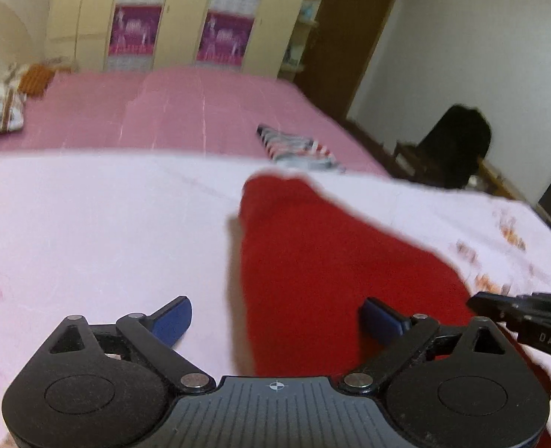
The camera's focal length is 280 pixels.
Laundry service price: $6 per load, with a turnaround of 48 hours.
Is the point at (396, 103) in excess of 5 meters from the lens?
No.

How far does the point at (149, 33) sit from the dark chair at (452, 147)? Answer in metres.
Around 2.5 meters.

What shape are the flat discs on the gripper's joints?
Round

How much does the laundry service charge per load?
The laundry service charges $6 per load.

distance from camera to the pale floral sheet at (91, 244)? Answer in metres.
Around 0.2 meters.

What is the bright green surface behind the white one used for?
It's pink, not green

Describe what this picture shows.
A black two-fingered gripper is at a red cloth-like item above a pale surface, with a blurry room behind it.

How far is the dark chair at (452, 147) from where the picture was taken? Answer in metres.
Around 1.8 meters.

